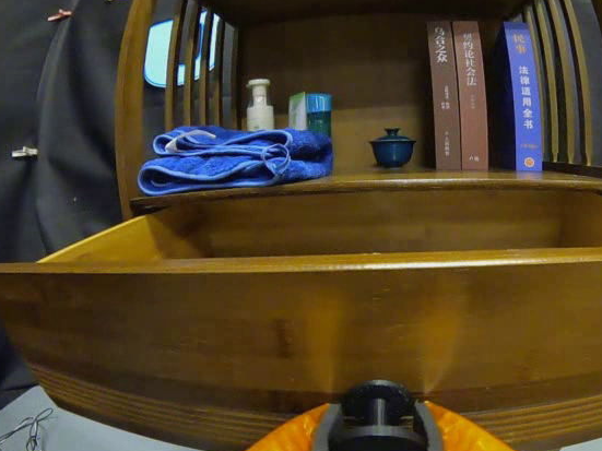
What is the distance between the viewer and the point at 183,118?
47.6cm

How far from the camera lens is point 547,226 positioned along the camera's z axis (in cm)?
34.8

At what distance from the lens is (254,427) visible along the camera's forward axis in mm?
149

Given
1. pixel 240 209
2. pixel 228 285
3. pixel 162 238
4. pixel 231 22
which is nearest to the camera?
pixel 228 285

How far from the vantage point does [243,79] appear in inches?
25.69

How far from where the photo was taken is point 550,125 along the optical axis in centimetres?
42.1

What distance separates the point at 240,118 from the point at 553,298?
2.093ft

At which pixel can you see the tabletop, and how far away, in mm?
(438, 180), 294 mm

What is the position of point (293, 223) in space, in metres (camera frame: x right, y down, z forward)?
(-0.009, -0.003, 0.408)

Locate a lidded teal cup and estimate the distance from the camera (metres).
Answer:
(392, 147), 0.515 metres

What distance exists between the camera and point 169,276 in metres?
0.148

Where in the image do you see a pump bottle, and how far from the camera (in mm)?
[260,108], 544 mm

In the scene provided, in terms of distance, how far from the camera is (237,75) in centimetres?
63.8

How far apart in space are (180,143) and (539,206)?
40.4 cm

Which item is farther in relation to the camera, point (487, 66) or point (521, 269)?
point (487, 66)

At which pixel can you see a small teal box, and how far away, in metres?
(311,113), 0.532 metres

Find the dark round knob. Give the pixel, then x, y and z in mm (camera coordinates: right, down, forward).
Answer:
(375,401), at (27, 82, 127)

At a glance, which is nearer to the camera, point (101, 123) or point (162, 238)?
point (162, 238)

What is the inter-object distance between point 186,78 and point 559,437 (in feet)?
1.968

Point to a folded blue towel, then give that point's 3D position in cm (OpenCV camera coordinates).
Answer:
[236, 158], at (-6.3, -7.3, 33.3)

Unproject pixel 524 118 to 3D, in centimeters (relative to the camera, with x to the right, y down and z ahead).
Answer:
(29.2, -18.0, 40.0)

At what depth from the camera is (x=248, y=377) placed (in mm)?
148

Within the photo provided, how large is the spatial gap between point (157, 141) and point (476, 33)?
1.474ft
